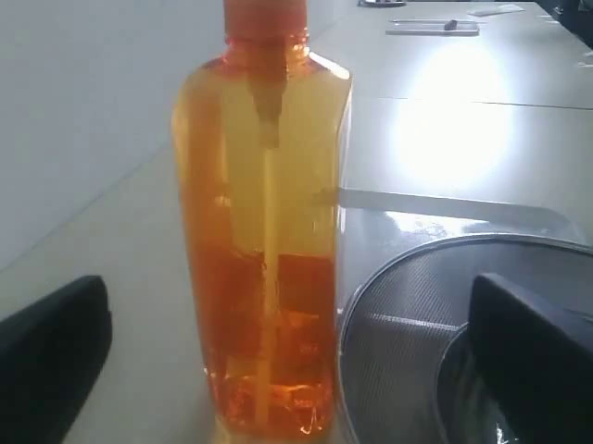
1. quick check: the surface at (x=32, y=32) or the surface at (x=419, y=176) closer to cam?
The nearer one is the surface at (x=32, y=32).
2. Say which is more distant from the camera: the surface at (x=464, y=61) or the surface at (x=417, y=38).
Looks like the surface at (x=417, y=38).
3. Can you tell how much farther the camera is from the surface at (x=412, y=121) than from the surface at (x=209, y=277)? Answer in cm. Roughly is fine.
Roughly 46cm.
